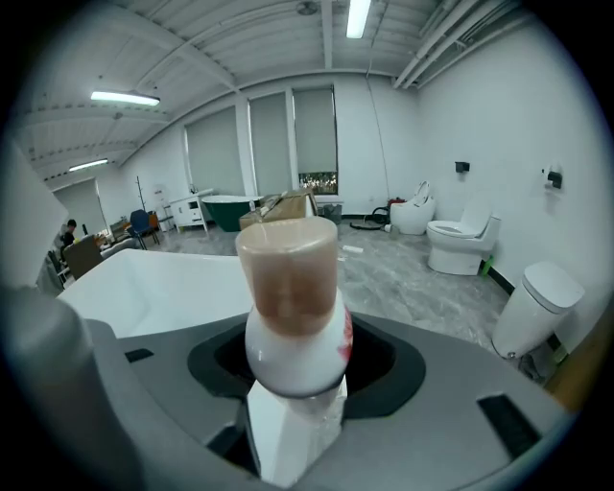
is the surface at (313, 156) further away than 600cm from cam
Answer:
No
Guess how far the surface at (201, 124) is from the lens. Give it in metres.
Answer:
Approximately 2.296m.
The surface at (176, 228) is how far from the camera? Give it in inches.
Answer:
The surface at (176, 228) sits about 127.1in away.
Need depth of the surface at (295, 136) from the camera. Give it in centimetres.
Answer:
243.4cm from the camera.
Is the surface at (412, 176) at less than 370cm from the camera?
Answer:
Yes
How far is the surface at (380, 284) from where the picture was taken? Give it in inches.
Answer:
43.8in from the camera.
